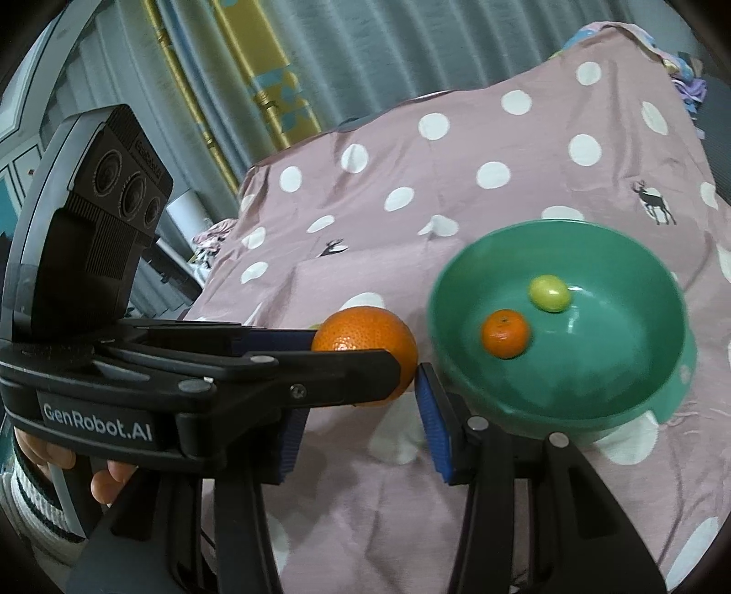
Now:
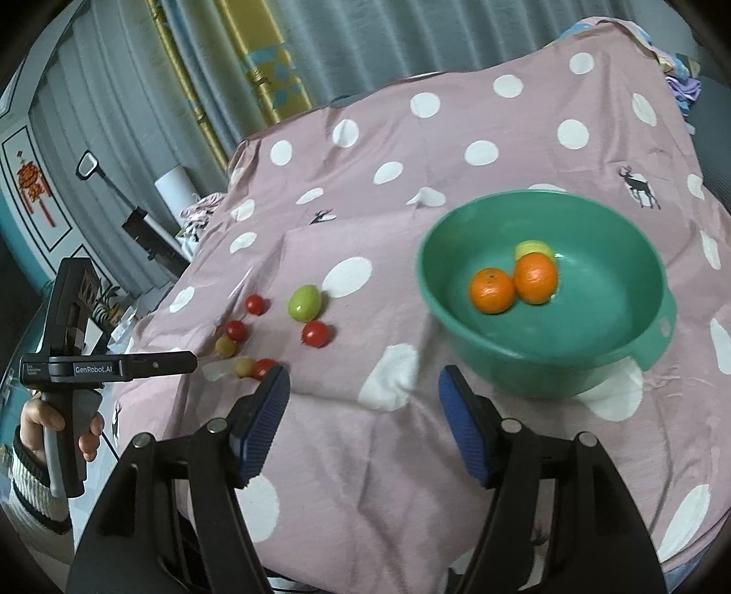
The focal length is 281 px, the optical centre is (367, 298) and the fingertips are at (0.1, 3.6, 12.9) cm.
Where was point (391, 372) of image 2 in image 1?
[400, 423]
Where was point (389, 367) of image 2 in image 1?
[398, 418]
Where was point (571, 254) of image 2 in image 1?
[588, 286]
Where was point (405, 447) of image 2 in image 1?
[413, 499]
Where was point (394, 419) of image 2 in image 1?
[403, 472]
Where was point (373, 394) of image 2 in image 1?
[382, 445]
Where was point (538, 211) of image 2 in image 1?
[554, 242]
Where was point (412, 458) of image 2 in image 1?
[420, 509]
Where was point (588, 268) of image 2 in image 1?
[605, 301]
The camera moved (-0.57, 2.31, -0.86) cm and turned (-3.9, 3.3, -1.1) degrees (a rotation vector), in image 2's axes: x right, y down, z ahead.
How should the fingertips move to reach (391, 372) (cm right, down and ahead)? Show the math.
In image 1: (400, 423)
Lens distortion: too large to triangulate
Depth ~ 20.6 cm
Right of the camera ~ 1.8 cm
Down from the camera ~ 5.6 cm
From the fingertips = (right, down, depth) - fingertips = (1.8, 5.6, 20.6) - (0.1, 3.6, 12.9) = (1.7, 2.0, 7.7) cm
Between the fingers? no
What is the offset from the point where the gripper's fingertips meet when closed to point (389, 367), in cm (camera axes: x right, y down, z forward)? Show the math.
In image 1: (398, 418)
Lens distortion: too large to triangulate
Depth ~ 21.3 cm
Right of the camera ~ 1.7 cm
Down from the camera ~ 5.4 cm
From the fingertips = (right, down, depth) - fingertips = (1.7, 5.4, 21.3) - (0.1, 3.6, 12.9) = (1.6, 1.8, 8.4) cm
Between the fingers? no
